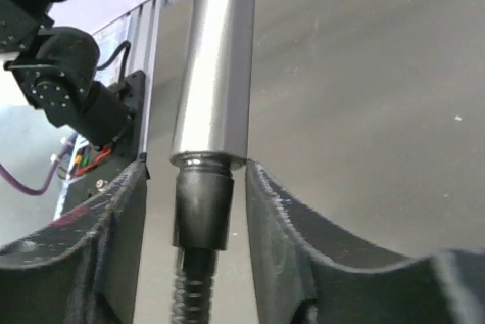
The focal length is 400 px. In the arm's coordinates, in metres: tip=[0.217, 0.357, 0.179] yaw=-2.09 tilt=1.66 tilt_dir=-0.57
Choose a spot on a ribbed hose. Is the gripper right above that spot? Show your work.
Ribbed hose: pixel (189, 308)
Where the gripper would land: (198, 171)
Gap right in the picture ~ -0.011 m
Gap up in the picture ~ -0.043 m
Picture right, in the arm's axes = (cos(yaw), sin(yaw)) = (cos(-2.09), sin(-2.09)) = (-0.496, -0.868)
Picture up, in the arm's axes = (-sin(yaw), cos(yaw)) = (0.868, -0.496)
Move = gap right * picture right + gap up * picture up = -0.011 * (-0.496, -0.868) + (-0.043) * (0.868, -0.496) = (-0.032, 0.031) m
New position = tip + move = (0.217, 0.357) + (-0.032, 0.031) = (0.185, 0.388) m
Distance to move = sqrt((-0.032)**2 + 0.031**2) = 0.045 m
Lined up (within 0.02 m)? 0.045 >= 0.02, so no
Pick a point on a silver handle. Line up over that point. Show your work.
Silver handle: pixel (219, 51)
Where the gripper would land: (198, 171)
Gap right in the picture ~ 0.019 m
Gap up in the picture ~ 0.041 m
Picture right, in the arm's axes = (cos(yaw), sin(yaw)) = (cos(-2.09), sin(-2.09)) = (-0.496, -0.868)
Picture up, in the arm's axes = (-sin(yaw), cos(yaw)) = (0.868, -0.496)
Move = gap right * picture right + gap up * picture up = 0.019 * (-0.496, -0.868) + 0.041 * (0.868, -0.496) = (0.026, -0.037) m
New position = tip + move = (0.217, 0.357) + (0.026, -0.037) = (0.243, 0.320) m
Distance to move = sqrt(0.026**2 + (-0.037)**2) = 0.045 m
Lined up already (within 0.02 m)? 0.045 >= 0.02, so no
